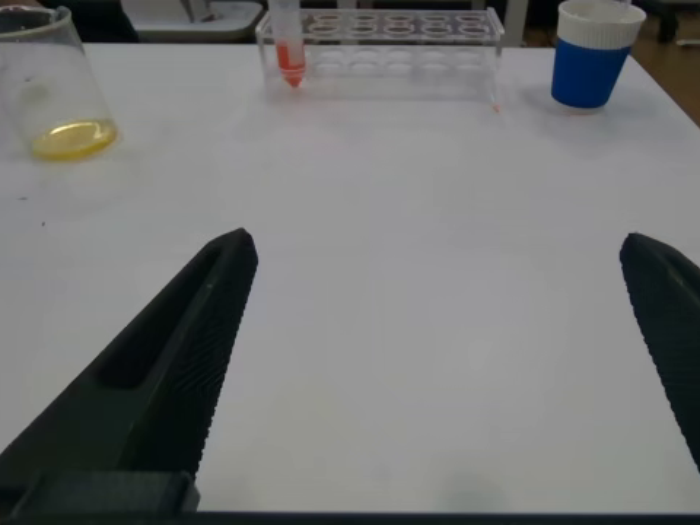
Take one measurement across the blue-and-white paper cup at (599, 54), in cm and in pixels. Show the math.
Actual span ≈ 6.4 cm
Edges: (556, 51), (626, 57)
Apparent span = √((626 - 556)² + (57 - 51)²) = 70 px
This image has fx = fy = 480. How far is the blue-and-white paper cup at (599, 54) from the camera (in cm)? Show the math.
Depth = focal length × actual span / apparent span = 480 × 6.4 / 70 = 43.9 cm
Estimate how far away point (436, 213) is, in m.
0.37
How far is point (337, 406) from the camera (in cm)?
25.0
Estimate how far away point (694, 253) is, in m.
0.34
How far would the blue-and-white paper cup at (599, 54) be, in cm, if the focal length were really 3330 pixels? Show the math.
Depth = focal length × actual span / apparent span = 3330 × 6.4 / 70 = 304.5 cm
